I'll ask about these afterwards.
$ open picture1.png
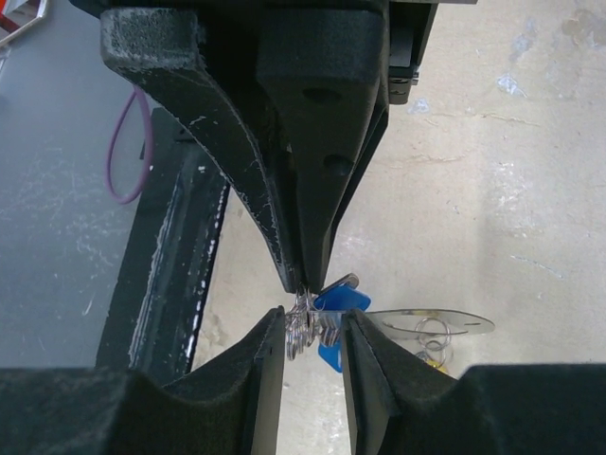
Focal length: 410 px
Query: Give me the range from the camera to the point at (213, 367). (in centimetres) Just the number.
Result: 8.9
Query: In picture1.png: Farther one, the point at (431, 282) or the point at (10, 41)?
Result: point at (10, 41)
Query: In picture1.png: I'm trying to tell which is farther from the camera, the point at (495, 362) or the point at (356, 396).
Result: point at (495, 362)
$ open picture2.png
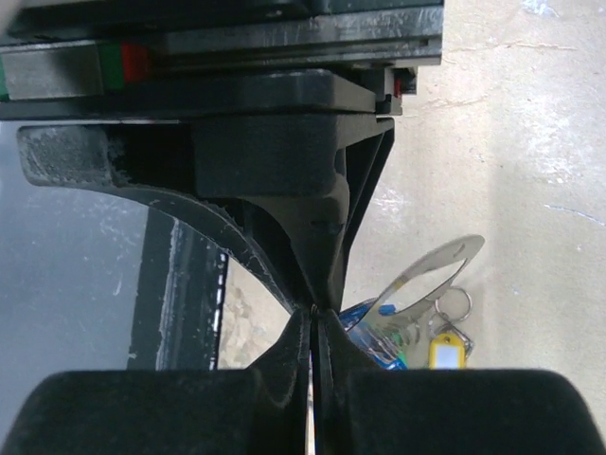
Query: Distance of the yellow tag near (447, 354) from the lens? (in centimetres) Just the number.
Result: 26.1
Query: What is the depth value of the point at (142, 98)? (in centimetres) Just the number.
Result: 6.3
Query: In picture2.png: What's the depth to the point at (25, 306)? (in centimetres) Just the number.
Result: 54.3
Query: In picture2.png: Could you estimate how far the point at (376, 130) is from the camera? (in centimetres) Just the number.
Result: 10.6
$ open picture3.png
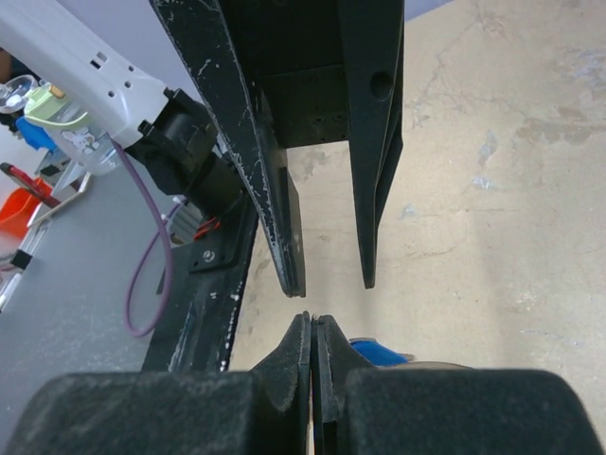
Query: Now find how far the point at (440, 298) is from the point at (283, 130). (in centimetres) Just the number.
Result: 20.7
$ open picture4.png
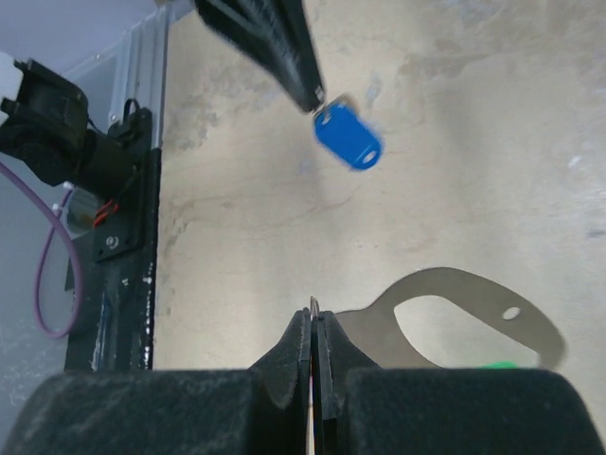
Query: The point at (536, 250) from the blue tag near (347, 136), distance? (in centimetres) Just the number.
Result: 15.2
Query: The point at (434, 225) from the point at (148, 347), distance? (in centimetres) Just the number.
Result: 28.2
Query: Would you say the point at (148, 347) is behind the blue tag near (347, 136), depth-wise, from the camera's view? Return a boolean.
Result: True
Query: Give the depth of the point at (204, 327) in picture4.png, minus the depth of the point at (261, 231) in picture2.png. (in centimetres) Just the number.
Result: 25.3
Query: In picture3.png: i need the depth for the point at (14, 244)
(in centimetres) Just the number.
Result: 250.3
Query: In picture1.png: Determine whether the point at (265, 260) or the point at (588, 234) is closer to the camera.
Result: point at (588, 234)
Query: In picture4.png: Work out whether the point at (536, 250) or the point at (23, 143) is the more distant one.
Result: point at (23, 143)
